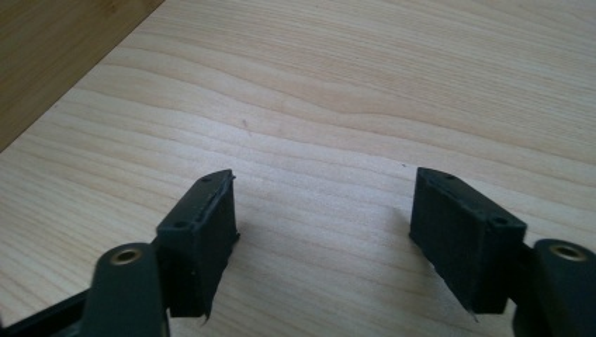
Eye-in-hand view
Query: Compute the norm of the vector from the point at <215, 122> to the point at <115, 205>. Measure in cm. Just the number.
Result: 5.0
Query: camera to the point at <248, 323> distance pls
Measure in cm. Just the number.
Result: 9.1
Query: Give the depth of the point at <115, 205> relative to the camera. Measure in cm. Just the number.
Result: 11.1
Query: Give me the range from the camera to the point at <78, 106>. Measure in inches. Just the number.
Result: 5.3
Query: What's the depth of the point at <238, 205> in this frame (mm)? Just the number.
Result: 111
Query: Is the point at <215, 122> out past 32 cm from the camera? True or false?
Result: false
